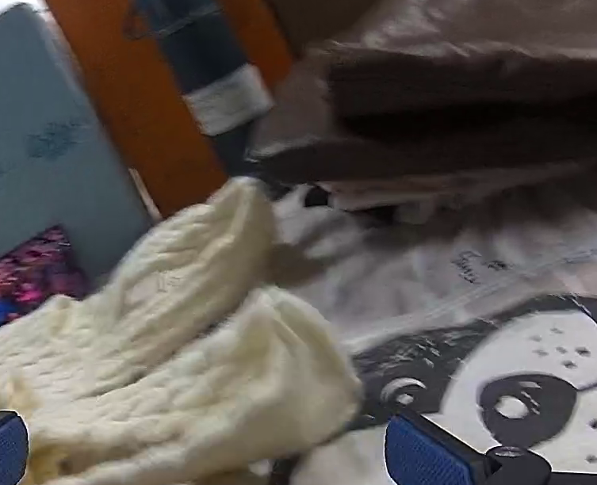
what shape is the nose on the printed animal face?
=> a rounded oval
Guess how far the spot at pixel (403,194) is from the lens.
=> About 319 mm
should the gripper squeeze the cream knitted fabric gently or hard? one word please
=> gently
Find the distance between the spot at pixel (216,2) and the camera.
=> About 455 mm
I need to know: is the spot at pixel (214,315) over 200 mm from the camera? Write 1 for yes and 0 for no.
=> 1
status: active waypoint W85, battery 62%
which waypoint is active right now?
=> waypoint W85
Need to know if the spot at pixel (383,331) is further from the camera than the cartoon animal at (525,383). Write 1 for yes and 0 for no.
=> 1
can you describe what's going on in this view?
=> a cream textured fabric item, with two rounded ends sticking out, lies on the left over a light cloth printed with a black and white cartoon animal face. a dark brown, slightly shiny folded item sits at the top right, and there's an orange panel and a blue-grey surface behind. the blue gripper tips show at the bottom edge.
